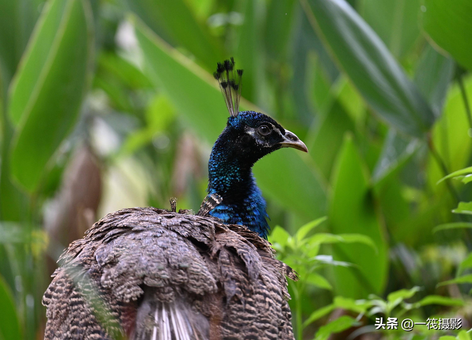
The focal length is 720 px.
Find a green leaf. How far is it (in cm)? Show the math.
Location: (213, 120)
Opposite edges: (135, 29), (324, 214)
Apparent size = √((324 - 135)² + (214 - 29)²) = 264 px
True size ≈ 34.0 cm
Depth = focal length · true size / apparent size = 720 · 34.0 / 264 = 92.7 cm
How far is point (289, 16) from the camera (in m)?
1.186
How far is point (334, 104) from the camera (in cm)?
103.7
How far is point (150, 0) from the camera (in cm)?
115.7
